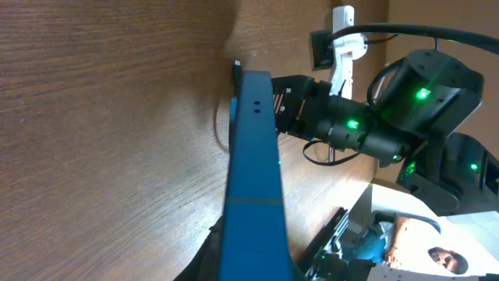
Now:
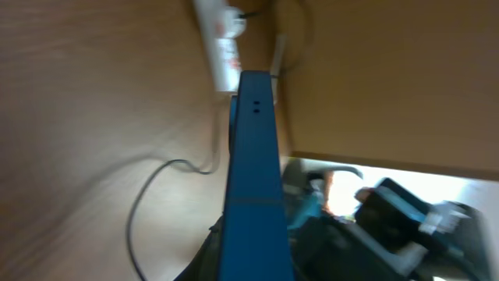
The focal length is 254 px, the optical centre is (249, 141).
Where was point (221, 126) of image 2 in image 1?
hidden
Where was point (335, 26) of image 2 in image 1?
hidden
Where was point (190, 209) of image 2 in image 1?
[293, 195]
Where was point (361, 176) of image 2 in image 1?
[439, 231]
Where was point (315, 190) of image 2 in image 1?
[382, 234]
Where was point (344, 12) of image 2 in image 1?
[461, 48]
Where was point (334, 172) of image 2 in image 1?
[409, 219]
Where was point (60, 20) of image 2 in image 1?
[259, 31]
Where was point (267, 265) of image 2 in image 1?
on the gripper
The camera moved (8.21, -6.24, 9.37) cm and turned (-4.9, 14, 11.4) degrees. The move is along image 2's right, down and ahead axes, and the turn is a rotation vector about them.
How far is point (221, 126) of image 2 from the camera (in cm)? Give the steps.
Same point in image 1: hidden, so can't triangulate
Depth by eye ~ 53.4 cm
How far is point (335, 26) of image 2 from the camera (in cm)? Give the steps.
Same point in image 1: hidden, so can't triangulate
Depth by eye ~ 73.7 cm
